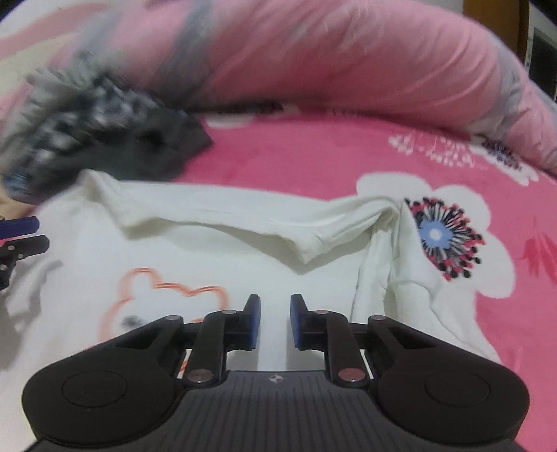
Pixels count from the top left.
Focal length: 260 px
the spot at pixel (387, 309) depth from viewpoint - 17.4 centimeters
deeper of the spot at pixel (129, 177) and the spot at pixel (410, 382) - the spot at pixel (129, 177)
the spot at pixel (489, 170) depth estimate - 33.8 centimeters
the spot at pixel (437, 183) depth from viewpoint - 29.8 centimeters
estimated 3D distance, the spot at pixel (387, 309) to the spot at pixel (129, 101) - 43.5 centimeters
the spot at pixel (362, 56) z distance from camera - 31.4 centimeters
